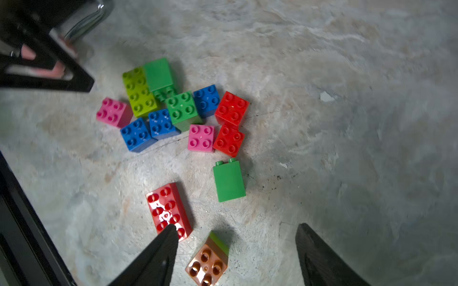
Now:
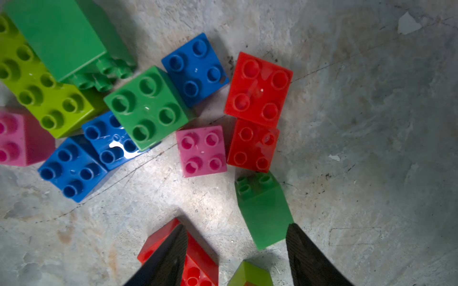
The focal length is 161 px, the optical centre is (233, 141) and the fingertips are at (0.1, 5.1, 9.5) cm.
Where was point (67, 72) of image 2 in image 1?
[154, 89]
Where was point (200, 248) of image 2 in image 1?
[183, 209]
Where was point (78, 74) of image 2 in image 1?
[157, 90]
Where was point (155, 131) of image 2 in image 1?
[181, 115]
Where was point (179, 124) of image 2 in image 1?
[192, 115]
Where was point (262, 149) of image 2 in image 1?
[232, 141]
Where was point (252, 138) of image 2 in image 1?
[228, 134]
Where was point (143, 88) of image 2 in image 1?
[182, 97]
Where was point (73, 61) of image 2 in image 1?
[158, 85]
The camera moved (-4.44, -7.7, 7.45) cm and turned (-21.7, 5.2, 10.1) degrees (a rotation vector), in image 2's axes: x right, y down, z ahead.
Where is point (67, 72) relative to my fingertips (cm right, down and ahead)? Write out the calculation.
In image 1: (154, 89)
Lens distortion: small, but non-square pixels can throw off triangulation
Depth ≈ 8.4 cm
Right of the camera ≈ -8.7 cm
Down from the camera ≈ -3.4 cm
From the fingertips = (right, down, depth) - fingertips = (-8.7, -3.4, 8.4) - (0.1, 5.1, 9.5) = (-8.8, -8.5, -1.1) cm
Between the fingers? no
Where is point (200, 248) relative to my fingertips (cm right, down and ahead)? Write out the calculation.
In image 1: (183, 209)
Lens distortion: small
Without the rotation = (183, 209) rotated by (21.7, -5.2, -10.1) degrees = (179, 154)
Shift in y = 154 - 248 = -94 px
Pixels from centre = 154 - 141 = 13 px
Depth = (focal length * move down - pixels from centre * move ahead) / shift = (161 * (-7.7) - 13 * 7.45) / (-94) = (-1239.7 - 96.85) / (-94) = -1336.55 / (-94) = 14.2 cm
Right of the camera ≈ -3.0 cm
Down from the camera ≈ 8.8 cm
From the fingertips = (right, down, depth) - fingertips = (-3.0, 8.8, 14.2) - (0.1, 5.1, 9.5) = (-3.1, 3.7, 4.7) cm
Between the fingers? no
